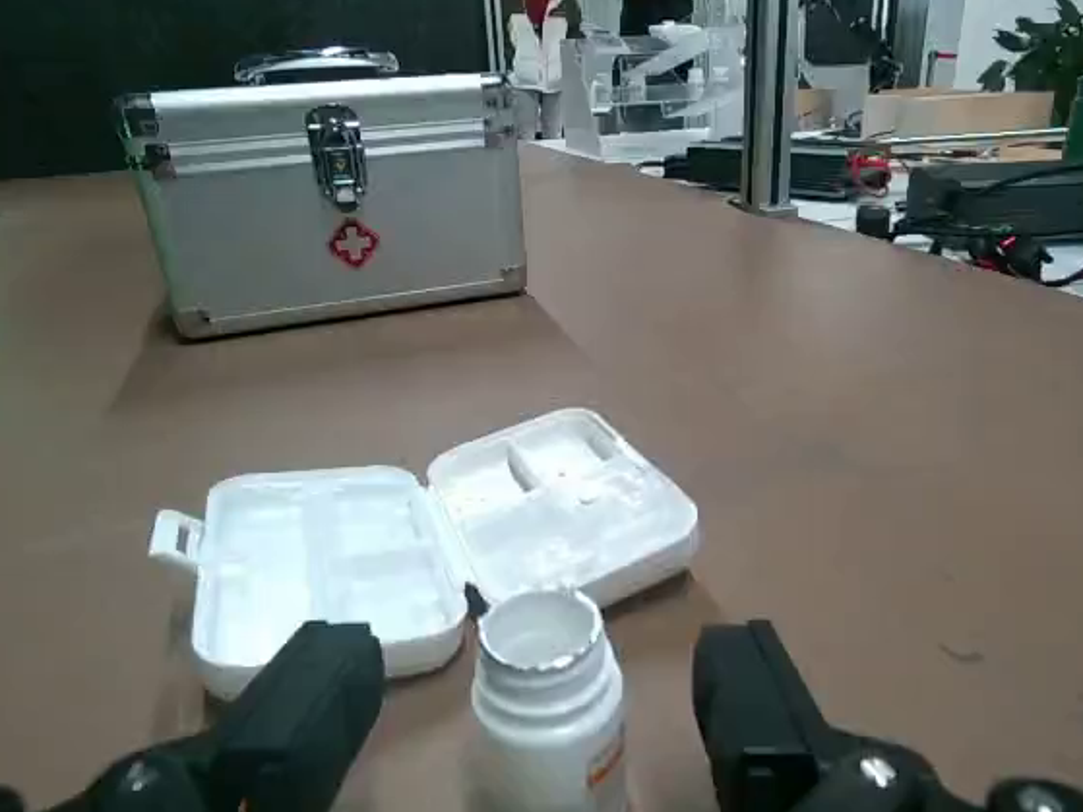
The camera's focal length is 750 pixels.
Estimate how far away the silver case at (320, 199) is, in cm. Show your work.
True size ≈ 24.2 cm
Edges: (148, 218), (518, 179)
Size in pixels = sqrt((518 - 148)^2 + (218 - 179)^2) = 372 px
Depth = focal length * true size / size in pixels = 750 * 24.2 / 372 = 48.8 cm
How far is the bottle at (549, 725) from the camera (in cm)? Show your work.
True size ≈ 3.1 cm
Edges: (478, 728), (623, 723)
Size in pixels = sqrt((623 - 478)^2 + (728 - 723)^2) = 145 px
Depth = focal length * true size / size in pixels = 750 * 3.1 / 145 = 16.0 cm
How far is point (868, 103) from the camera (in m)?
1.420
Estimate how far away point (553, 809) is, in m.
0.155
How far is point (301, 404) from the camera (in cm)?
40.8
